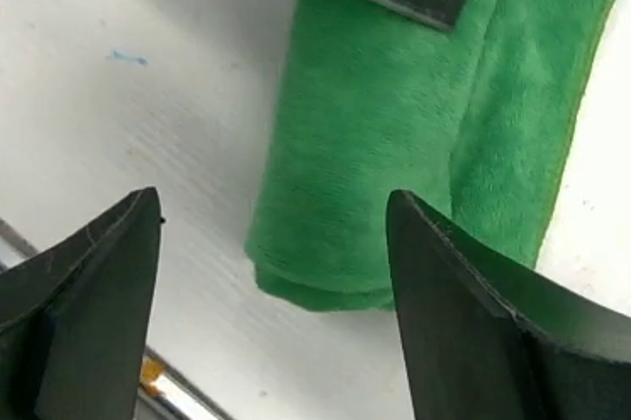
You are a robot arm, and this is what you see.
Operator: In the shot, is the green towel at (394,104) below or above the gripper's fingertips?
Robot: above
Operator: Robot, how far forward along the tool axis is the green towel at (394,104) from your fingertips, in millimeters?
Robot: 48 mm
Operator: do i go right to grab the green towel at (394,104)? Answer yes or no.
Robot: yes
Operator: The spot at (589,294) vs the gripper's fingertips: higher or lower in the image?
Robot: lower
